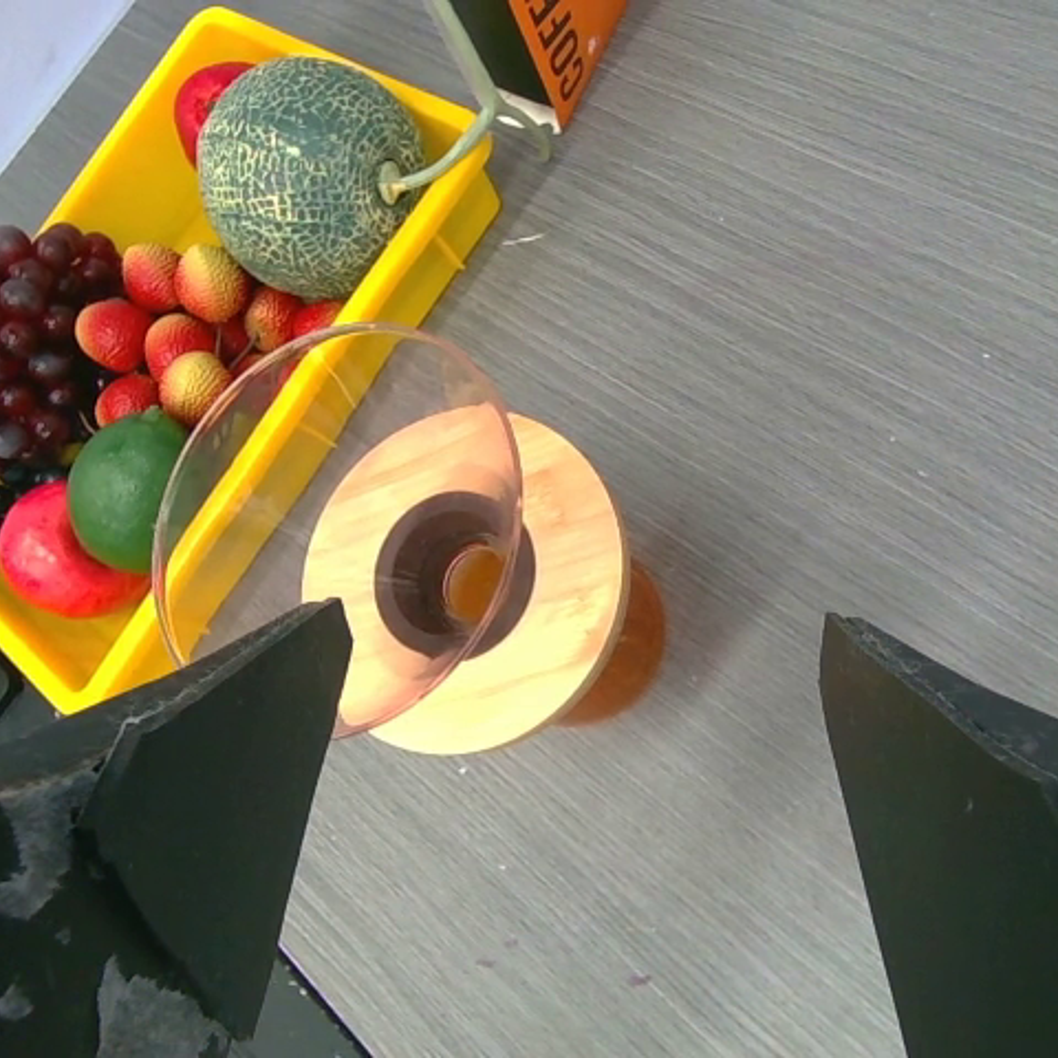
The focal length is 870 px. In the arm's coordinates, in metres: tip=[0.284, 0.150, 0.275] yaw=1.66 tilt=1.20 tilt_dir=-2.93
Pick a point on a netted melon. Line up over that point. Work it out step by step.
Netted melon: pixel (298, 137)
Where the gripper would land: (754, 737)
Gap right in the picture ≈ -0.185 m
Gap up in the picture ≈ 0.270 m
Picture right, in the arm's axes = (cos(yaw), sin(yaw)) = (cos(1.66), sin(1.66)) = (-0.089, 0.996)
Picture up, in the arm's axes = (-sin(yaw), cos(yaw)) = (-0.996, -0.089)
Move = gap right · picture right + gap up · picture up = -0.185 · (-0.089, 0.996) + 0.270 · (-0.996, -0.089) = (-0.252, -0.208) m
New position = tip + move = (0.284, 0.150) + (-0.252, -0.208) = (0.032, -0.058) m
Distance to move = √((-0.252)² + (-0.208)²) = 0.327 m
Lined up to begin with (within 0.02 m)? 0.327 ≥ 0.02, so no
